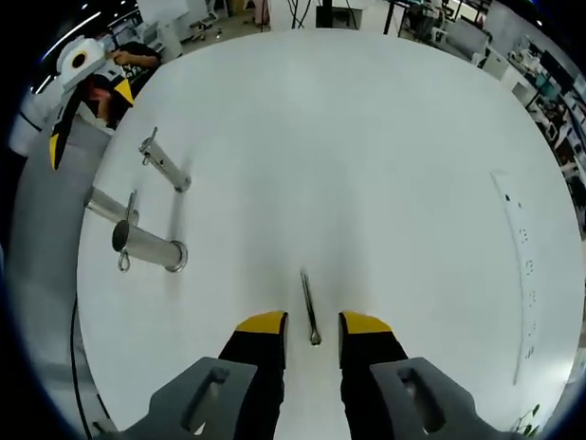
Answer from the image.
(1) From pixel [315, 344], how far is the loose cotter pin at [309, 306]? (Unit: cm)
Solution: 2.6
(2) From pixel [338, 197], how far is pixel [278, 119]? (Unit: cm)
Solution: 10.1
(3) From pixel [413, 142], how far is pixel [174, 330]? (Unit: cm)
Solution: 26.9
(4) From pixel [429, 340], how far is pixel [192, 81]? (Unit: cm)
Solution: 43.2
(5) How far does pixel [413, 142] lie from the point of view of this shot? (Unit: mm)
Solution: 163
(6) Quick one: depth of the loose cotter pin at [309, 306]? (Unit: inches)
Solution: 4.8
